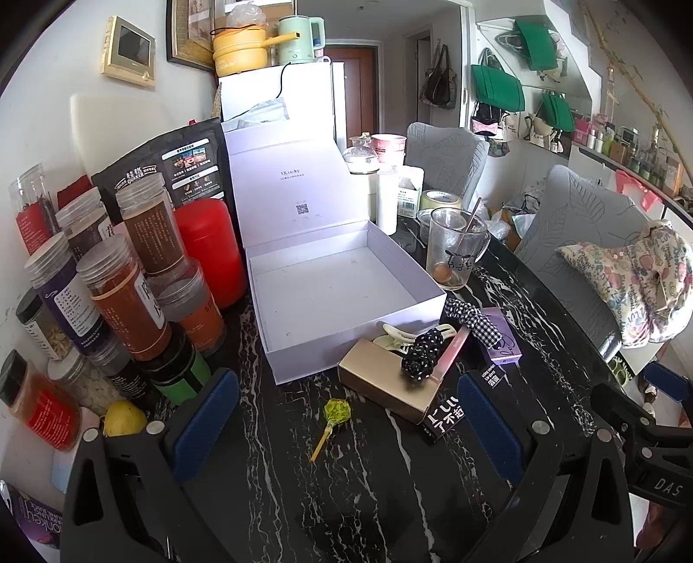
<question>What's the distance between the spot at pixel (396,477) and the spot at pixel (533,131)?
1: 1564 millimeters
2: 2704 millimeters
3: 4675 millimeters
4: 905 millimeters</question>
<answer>2</answer>
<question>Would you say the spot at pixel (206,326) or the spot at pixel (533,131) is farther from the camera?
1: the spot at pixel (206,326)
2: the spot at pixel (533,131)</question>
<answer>2</answer>
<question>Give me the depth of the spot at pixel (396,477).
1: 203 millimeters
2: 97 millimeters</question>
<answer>1</answer>
